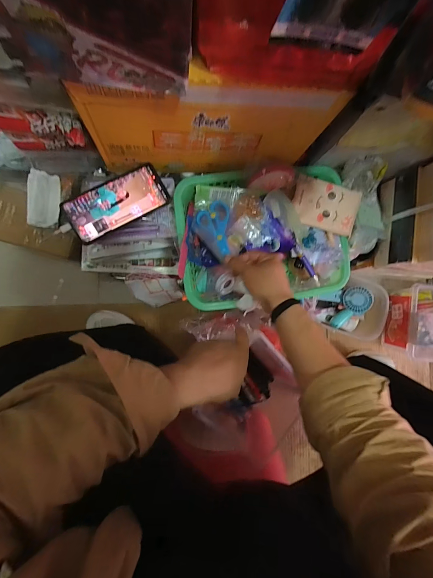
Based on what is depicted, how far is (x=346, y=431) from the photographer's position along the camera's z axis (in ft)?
0.92

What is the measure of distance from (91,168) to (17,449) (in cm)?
49.9

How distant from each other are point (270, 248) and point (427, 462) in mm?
349

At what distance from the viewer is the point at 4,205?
58.2 cm

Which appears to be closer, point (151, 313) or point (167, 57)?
point (167, 57)

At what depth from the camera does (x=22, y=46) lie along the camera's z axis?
0.775ft

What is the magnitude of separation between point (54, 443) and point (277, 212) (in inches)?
17.56

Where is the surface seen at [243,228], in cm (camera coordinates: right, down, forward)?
(4.7, -10.5, 47.4)

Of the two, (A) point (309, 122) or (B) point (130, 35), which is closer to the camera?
(B) point (130, 35)

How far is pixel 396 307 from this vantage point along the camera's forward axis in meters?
0.75

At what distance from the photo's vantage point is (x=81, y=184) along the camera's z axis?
18.26 inches

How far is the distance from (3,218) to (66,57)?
18.57 inches

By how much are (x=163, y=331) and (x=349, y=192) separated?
1.718ft

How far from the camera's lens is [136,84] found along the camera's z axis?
0.908 ft

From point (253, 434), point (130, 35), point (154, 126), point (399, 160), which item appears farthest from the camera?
point (253, 434)

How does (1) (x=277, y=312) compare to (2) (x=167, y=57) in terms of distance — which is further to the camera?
(1) (x=277, y=312)

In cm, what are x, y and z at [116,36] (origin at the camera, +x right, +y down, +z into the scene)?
(-8.2, -20.6, 22.3)

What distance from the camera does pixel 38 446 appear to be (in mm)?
203

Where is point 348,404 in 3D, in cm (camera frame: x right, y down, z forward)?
(14.1, 12.3, 29.2)

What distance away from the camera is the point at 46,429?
209mm

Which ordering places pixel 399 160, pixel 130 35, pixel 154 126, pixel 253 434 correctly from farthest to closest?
pixel 253 434 > pixel 399 160 > pixel 154 126 > pixel 130 35

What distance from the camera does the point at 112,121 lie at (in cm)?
36.0

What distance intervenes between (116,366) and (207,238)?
0.28 metres
